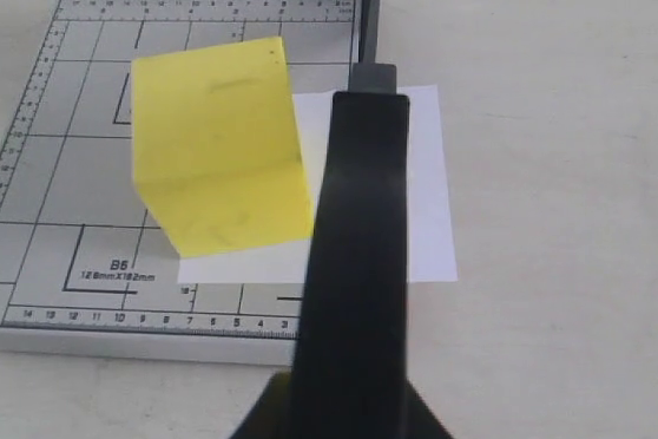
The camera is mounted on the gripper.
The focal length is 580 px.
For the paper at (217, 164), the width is 5.9 cm.
